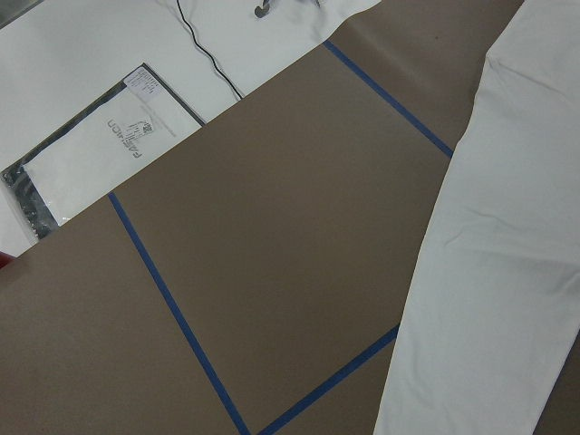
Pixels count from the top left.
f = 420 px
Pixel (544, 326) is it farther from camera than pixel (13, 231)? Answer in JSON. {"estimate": false}
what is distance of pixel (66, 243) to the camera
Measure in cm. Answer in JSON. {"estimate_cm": 60.4}
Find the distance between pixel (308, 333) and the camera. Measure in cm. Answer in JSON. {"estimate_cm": 49.1}
